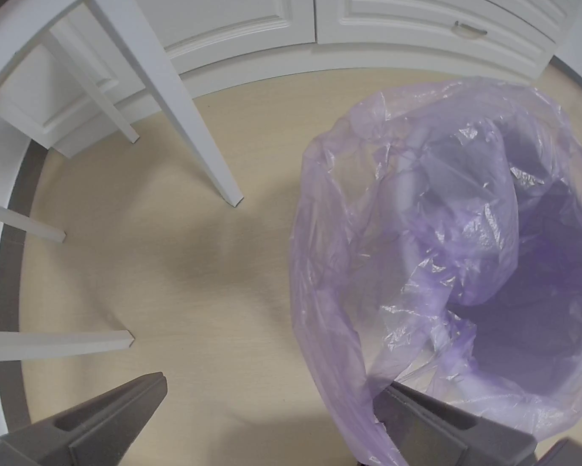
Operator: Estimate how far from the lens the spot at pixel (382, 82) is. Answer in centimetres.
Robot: 49.3cm
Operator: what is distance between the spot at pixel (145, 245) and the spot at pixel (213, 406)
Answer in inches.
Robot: 12.8in
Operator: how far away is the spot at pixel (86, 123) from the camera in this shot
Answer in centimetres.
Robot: 42.9cm
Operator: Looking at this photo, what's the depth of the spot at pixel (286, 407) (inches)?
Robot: 10.6in
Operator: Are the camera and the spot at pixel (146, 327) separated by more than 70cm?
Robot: no
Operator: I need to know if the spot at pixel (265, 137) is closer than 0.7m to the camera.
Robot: yes
